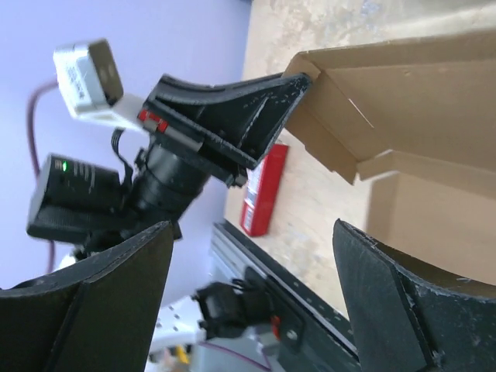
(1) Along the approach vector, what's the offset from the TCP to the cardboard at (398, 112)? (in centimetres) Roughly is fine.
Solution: Approx. 12 cm
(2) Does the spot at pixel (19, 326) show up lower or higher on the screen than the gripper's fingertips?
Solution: Lower
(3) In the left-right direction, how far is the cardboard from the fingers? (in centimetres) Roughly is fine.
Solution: 11 cm to the right
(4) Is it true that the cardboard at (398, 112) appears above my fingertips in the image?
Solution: Yes
